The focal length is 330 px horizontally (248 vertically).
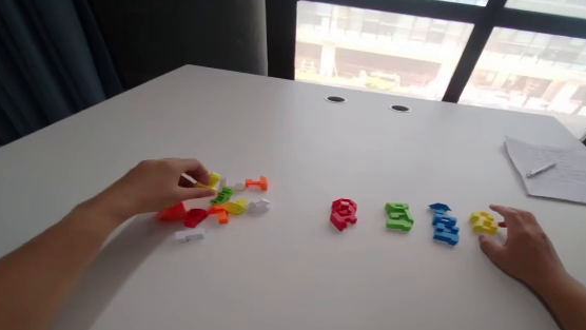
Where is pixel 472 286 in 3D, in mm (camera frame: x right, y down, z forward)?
(225, 200, 355)

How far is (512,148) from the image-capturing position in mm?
781

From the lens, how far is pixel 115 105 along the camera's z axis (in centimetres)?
87.6

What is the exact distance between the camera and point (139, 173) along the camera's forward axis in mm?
436

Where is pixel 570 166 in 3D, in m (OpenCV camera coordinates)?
(0.660, 0.000, 0.710)

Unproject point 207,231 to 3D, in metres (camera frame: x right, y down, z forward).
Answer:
(-0.117, 0.127, 0.469)

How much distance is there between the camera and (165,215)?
0.49 m

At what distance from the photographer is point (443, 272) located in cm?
38.1

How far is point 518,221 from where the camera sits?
41.3 centimetres

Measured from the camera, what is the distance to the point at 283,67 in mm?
1731

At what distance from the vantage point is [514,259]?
379 mm

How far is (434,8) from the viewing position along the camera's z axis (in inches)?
52.47
